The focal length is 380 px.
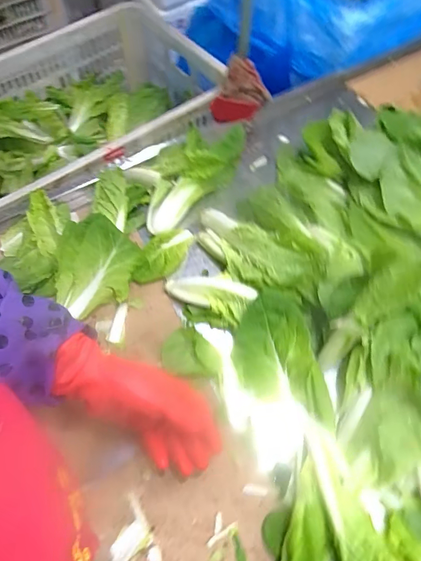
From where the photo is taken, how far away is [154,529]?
1.255ft

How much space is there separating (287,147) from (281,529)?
0.597 metres

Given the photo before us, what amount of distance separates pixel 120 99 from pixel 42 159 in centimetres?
23.1

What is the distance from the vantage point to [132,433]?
440 millimetres

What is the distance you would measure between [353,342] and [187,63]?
0.766 metres

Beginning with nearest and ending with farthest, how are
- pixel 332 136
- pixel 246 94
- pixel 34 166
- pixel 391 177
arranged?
pixel 391 177, pixel 332 136, pixel 246 94, pixel 34 166

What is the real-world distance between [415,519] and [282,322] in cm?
25.6

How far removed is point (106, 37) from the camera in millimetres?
953

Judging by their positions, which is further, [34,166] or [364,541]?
[34,166]

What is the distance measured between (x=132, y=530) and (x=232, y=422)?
0.168m

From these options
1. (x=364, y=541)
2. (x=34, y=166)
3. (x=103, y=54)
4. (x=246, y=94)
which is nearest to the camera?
(x=364, y=541)

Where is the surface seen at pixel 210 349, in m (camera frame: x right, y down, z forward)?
(-0.005, 0.098, 0.497)

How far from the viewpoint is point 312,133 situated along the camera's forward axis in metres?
0.655

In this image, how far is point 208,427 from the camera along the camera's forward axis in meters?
0.375

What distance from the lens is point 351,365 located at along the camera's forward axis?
0.477 meters

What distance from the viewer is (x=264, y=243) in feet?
1.801

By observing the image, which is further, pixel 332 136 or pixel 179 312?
pixel 332 136

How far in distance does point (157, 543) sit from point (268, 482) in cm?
14.0

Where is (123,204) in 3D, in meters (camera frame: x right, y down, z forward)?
(-0.146, -0.115, 0.607)

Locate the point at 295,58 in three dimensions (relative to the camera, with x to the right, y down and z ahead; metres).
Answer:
(0.169, -0.466, 0.903)

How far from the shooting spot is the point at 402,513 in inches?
15.95

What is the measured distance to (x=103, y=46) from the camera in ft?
3.202

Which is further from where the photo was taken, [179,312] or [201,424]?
[179,312]
